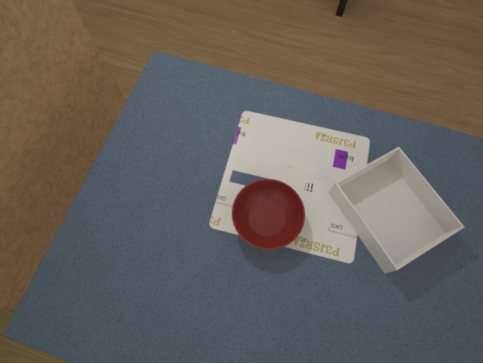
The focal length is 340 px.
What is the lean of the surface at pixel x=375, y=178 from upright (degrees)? approx. 90°
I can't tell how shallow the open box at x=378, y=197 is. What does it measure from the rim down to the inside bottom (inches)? approx. 1.8 inches
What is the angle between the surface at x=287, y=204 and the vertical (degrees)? approx. 45°
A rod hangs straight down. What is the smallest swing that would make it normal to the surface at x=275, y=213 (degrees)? approx. 0°
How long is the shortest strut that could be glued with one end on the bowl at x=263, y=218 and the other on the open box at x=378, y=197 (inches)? approx. 2.4 inches
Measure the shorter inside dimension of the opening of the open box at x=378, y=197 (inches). approx. 5.1 inches
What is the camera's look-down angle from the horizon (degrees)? approx. 69°
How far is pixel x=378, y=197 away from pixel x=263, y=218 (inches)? approx. 8.3 inches
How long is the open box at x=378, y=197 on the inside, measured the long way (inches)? approx. 6.2 inches
